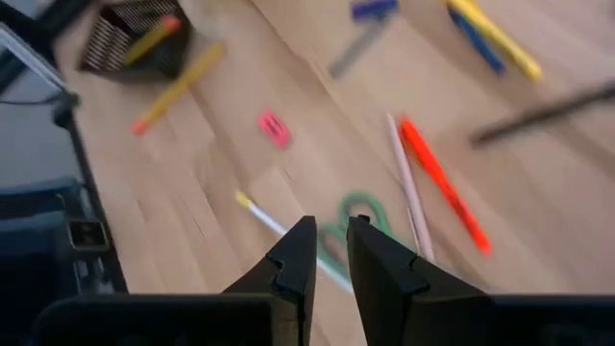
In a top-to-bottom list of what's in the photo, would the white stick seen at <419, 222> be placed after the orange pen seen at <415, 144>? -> Yes
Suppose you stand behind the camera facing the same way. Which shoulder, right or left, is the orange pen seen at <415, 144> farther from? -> Left
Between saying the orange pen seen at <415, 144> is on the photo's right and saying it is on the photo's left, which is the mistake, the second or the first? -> The second
